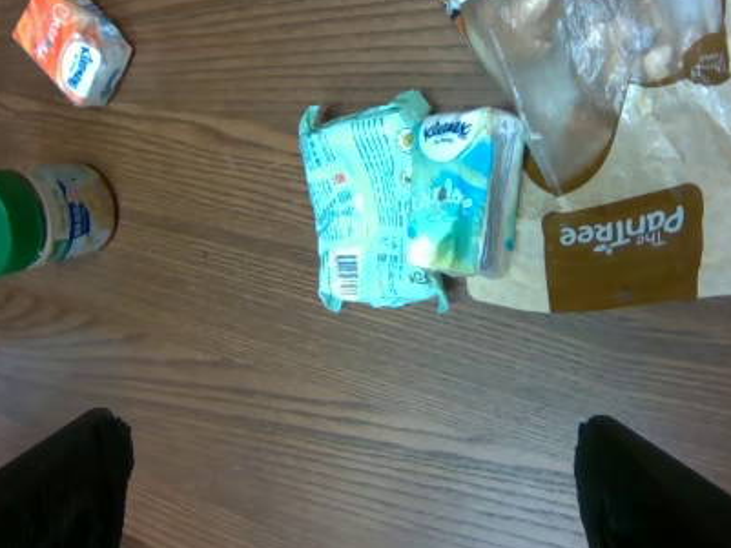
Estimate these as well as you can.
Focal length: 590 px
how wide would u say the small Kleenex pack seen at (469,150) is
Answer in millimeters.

I'd say 49 mm.

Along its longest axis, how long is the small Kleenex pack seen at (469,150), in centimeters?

close to 7.5 cm

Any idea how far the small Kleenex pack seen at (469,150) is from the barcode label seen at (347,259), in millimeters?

106 mm or so.

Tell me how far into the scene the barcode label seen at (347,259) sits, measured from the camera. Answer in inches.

The camera is 13.1 in from the barcode label seen at (347,259).

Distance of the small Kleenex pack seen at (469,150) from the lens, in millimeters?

Approximately 260 mm.

